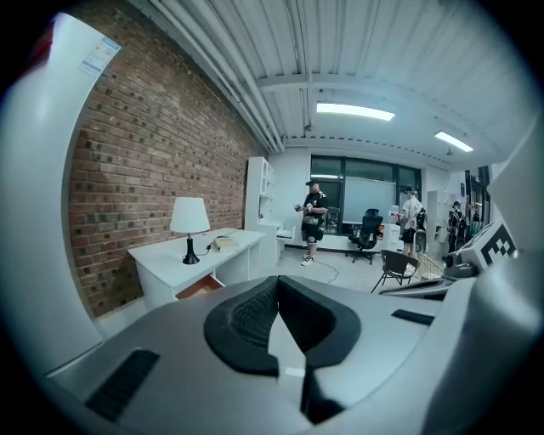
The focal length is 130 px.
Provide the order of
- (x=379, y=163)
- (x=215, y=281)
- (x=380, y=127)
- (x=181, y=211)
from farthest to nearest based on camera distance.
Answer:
(x=379, y=163), (x=380, y=127), (x=215, y=281), (x=181, y=211)

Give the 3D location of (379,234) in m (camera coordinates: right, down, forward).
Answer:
(2.764, 0.474, 2.809)

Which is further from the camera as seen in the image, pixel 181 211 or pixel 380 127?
pixel 380 127

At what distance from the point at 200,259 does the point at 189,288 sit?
7.09 inches

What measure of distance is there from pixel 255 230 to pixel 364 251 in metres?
2.801

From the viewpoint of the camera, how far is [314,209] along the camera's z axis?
88.66 inches

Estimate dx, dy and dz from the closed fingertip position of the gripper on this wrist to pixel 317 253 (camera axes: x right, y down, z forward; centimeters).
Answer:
(105.6, 85.3, 290.1)

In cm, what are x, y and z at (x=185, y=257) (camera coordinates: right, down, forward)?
(-49.4, 22.9, 61.8)

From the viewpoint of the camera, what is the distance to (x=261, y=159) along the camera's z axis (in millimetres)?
2093

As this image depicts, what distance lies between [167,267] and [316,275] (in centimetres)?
202.3

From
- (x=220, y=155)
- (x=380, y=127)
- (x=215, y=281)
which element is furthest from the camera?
(x=380, y=127)

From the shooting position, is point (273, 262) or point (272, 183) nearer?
point (273, 262)

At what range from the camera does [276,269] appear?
2.100m

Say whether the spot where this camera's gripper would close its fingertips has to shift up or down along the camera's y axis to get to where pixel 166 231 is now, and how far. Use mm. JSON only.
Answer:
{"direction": "down", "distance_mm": 70}

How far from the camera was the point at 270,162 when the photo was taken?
10.558ft

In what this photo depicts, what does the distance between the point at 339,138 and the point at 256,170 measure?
238.8cm

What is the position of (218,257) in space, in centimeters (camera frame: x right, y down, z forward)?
(-35.8, 26.1, 75.9)

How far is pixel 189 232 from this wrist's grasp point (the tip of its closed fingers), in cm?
60.2

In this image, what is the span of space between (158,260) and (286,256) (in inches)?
96.30

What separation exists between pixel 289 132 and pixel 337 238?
2919mm

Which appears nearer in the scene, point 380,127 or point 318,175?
point 380,127

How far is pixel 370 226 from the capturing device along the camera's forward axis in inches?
90.70

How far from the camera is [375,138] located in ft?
7.850

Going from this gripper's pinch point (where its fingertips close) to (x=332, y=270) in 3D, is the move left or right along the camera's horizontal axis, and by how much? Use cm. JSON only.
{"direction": "right", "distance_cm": 105.5}

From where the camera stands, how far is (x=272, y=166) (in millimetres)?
3210

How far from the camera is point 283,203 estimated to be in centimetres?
316.2

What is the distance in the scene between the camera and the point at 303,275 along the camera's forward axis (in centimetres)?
193.7
